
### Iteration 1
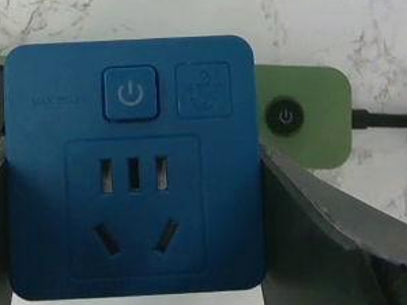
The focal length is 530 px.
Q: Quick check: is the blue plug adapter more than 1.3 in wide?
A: yes
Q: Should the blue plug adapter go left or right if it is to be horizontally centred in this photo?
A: right

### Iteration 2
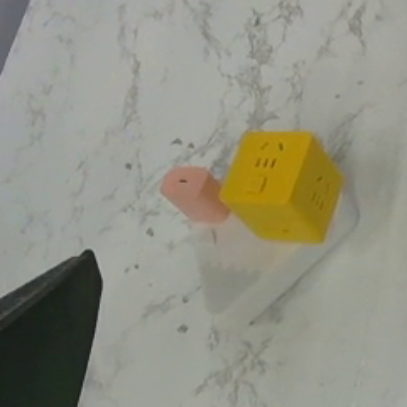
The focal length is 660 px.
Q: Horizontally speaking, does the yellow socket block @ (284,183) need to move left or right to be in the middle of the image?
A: left
